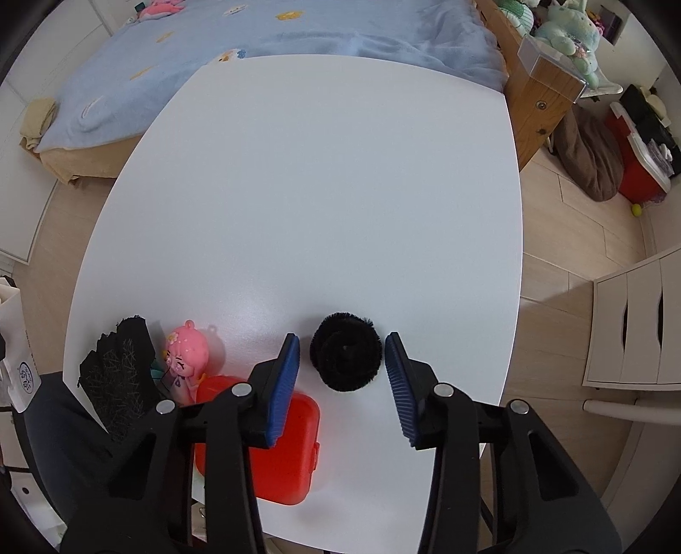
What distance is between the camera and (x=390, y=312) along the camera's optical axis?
0.131 m

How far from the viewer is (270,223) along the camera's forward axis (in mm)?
147

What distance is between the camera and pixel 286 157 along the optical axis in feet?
0.518

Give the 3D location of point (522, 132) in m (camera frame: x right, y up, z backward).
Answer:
(0.208, 0.164, -0.212)

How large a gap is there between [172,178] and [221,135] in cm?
5.1

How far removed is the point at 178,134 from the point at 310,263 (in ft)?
0.589

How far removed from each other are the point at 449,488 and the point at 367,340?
0.077 m

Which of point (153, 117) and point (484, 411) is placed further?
point (153, 117)

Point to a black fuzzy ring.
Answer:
(345, 356)

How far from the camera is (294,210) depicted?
0.148 m

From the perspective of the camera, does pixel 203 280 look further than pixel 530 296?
No

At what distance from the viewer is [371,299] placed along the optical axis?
0.133 m

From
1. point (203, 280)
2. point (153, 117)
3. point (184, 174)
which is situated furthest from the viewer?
point (153, 117)

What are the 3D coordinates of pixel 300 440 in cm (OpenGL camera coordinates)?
(-1.8, -7.2, -9.9)

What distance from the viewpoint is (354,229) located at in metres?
0.143

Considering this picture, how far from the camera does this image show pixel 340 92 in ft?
0.563

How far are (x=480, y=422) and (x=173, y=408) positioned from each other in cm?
9.8

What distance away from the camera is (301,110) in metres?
0.169
